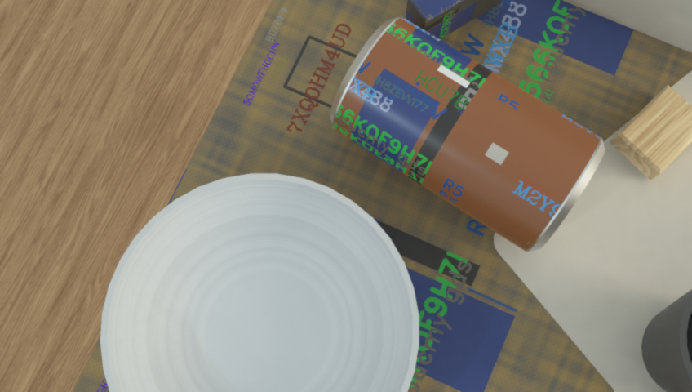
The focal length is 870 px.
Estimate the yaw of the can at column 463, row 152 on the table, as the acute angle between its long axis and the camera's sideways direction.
34°.
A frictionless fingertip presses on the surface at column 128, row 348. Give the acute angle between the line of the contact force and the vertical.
57°.
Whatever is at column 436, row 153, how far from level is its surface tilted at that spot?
43°.
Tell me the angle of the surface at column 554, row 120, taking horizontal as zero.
39°.
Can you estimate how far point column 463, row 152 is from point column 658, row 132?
4.6 inches.
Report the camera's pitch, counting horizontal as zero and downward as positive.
77°.
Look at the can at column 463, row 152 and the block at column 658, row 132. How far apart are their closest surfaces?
0.8 inches.
